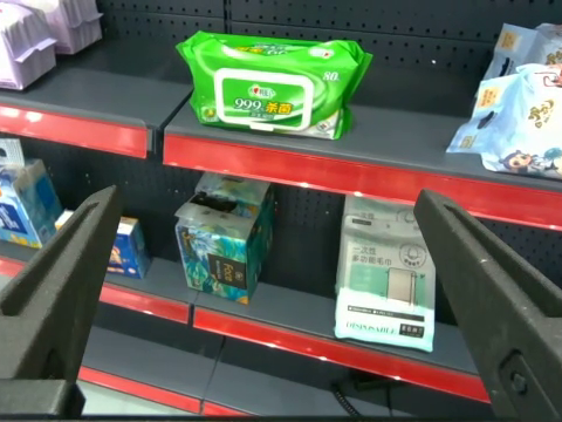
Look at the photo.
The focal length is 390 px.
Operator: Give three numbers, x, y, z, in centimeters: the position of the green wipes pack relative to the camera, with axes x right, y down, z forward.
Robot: (3.6, -15.0, 43.0)
